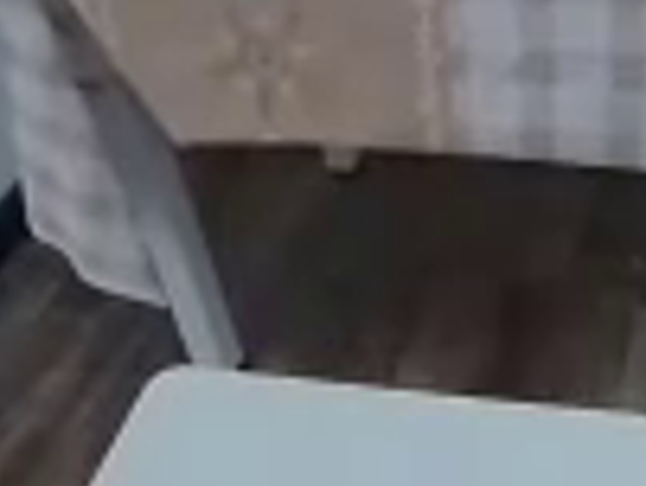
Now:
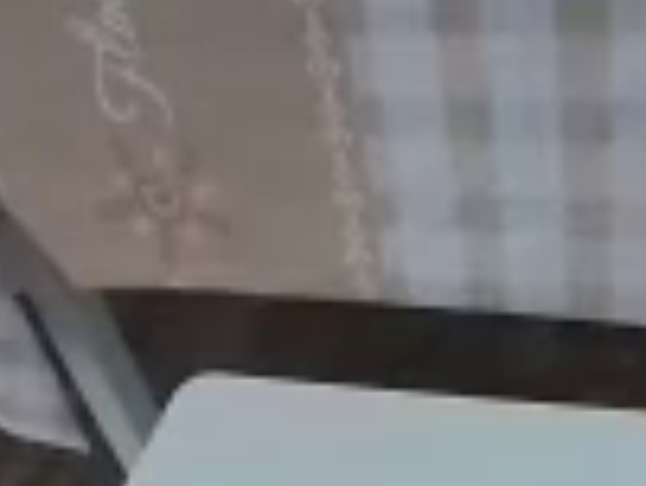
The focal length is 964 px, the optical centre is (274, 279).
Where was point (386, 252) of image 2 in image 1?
[456, 103]
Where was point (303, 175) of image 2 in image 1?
[392, 34]
